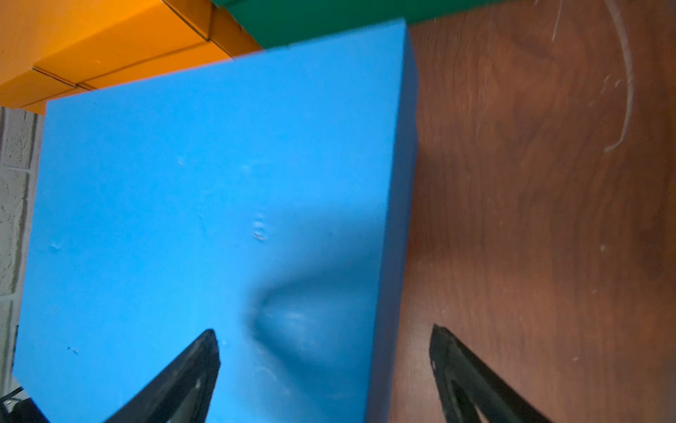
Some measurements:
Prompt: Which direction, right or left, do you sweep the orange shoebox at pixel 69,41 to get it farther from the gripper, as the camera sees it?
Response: left

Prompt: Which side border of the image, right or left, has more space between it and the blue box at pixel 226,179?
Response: right

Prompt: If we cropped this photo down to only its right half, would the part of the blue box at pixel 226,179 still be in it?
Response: no

